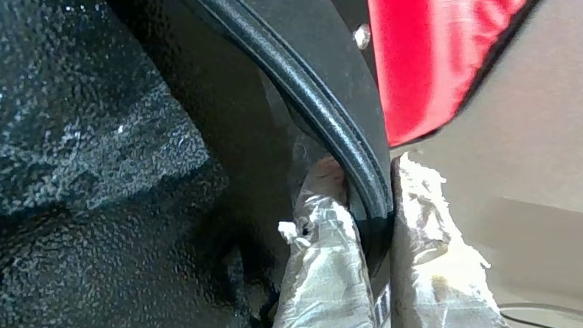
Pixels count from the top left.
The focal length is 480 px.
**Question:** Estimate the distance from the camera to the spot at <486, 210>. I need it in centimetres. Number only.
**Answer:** 43.0

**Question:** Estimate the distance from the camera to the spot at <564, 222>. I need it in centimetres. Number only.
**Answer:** 38.2

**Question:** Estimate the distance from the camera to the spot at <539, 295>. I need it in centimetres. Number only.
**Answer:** 48.1

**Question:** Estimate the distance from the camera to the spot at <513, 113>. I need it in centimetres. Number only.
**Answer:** 33.5

